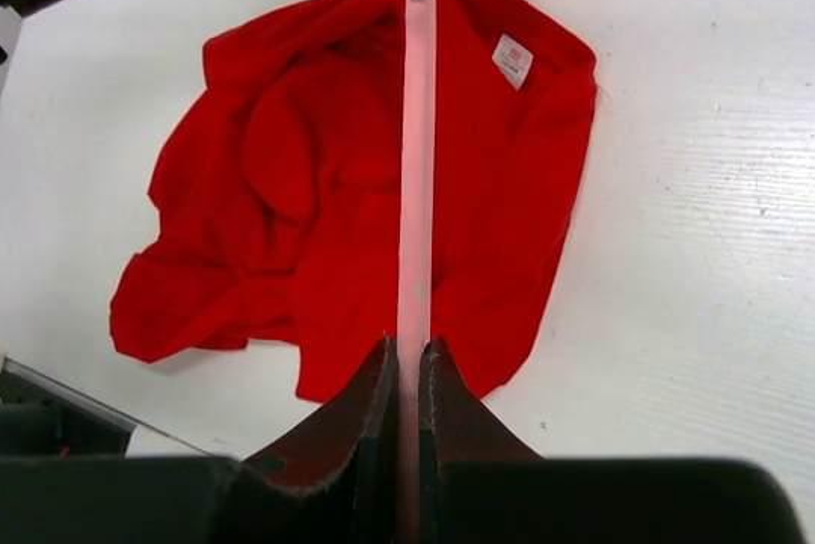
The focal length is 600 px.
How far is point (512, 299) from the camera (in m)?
0.365
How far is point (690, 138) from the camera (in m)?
0.344
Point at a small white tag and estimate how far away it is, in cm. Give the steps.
Pixel: (513, 59)
Endpoints: (495, 50), (527, 73)
Span in the image = sqrt((527 - 495)**2 + (73 - 50)**2) = 39 px
True span ~ 2.6 cm
Distance = focal length * true span / span in the image = 600 * 2.6 / 39 = 40.0 cm
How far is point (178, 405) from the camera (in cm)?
48.0
